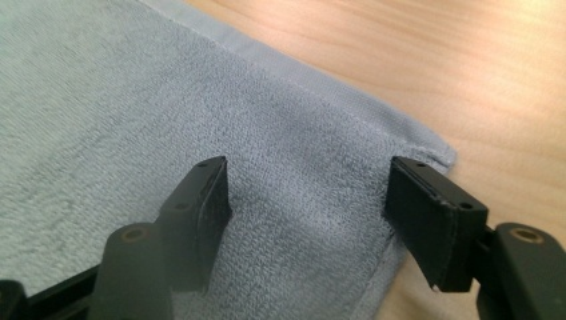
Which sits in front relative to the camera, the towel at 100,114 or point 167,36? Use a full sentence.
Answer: Between the towel at 100,114 and point 167,36, the one that comes first in depth is the towel at 100,114.
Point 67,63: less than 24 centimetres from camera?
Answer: Yes
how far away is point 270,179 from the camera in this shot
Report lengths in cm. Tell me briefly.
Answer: Looking through the camera, point 270,179 is about 10.3 centimetres away.
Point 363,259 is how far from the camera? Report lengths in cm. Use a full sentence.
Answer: Seen from the camera, point 363,259 lies at a depth of 8.8 centimetres.
